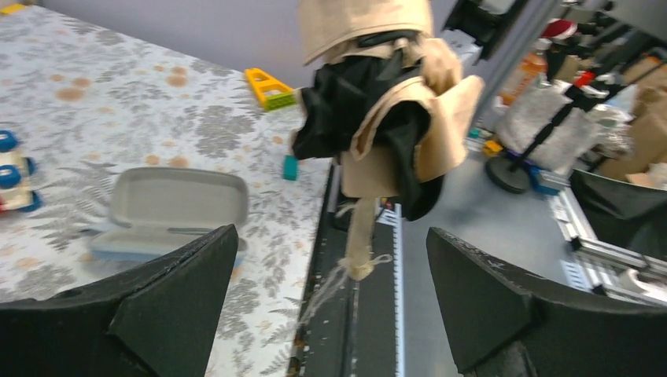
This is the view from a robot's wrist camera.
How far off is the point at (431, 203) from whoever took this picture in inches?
~6.3 inches

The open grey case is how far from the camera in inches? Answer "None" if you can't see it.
~18.7 inches

